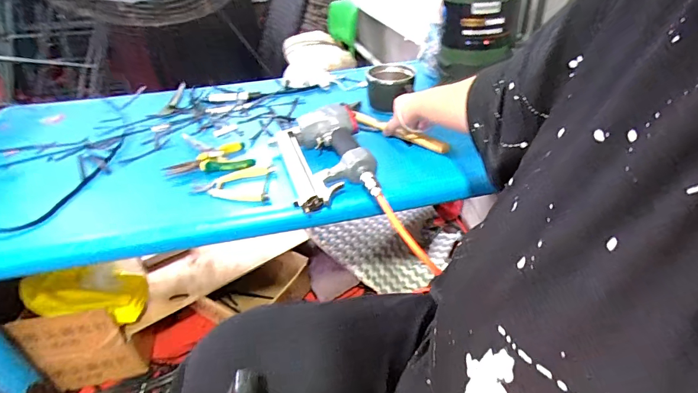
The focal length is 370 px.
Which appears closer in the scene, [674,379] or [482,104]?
[674,379]

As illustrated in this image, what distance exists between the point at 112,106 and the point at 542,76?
38.60 inches

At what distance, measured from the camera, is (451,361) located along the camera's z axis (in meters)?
0.208

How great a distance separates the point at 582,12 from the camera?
0.234 metres

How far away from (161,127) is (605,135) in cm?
83.9

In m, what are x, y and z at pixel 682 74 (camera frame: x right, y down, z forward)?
(0.132, -0.048, 0.148)

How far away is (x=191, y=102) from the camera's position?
3.002ft

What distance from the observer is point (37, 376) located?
2.496 ft

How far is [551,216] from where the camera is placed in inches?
7.18

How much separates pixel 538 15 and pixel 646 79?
0.712 meters

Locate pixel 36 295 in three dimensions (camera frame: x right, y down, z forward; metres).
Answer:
(-0.639, 0.201, 0.761)

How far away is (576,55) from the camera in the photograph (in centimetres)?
25.0

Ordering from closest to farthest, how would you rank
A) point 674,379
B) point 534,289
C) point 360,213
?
point 674,379 → point 534,289 → point 360,213

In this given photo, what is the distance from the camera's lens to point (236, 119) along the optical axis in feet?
2.762

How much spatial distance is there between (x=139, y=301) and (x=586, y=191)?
0.914 m

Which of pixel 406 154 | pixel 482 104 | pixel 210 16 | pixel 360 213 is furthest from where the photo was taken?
pixel 210 16

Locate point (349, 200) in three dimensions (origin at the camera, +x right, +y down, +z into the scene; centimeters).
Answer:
(0.0, 0.7, 58.6)

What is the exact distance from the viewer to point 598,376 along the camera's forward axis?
0.147m

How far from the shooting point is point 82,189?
0.612 metres

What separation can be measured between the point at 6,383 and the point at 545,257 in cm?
100.2

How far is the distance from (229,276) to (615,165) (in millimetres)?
937

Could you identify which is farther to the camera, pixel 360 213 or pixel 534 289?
pixel 360 213

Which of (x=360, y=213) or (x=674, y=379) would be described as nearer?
(x=674, y=379)
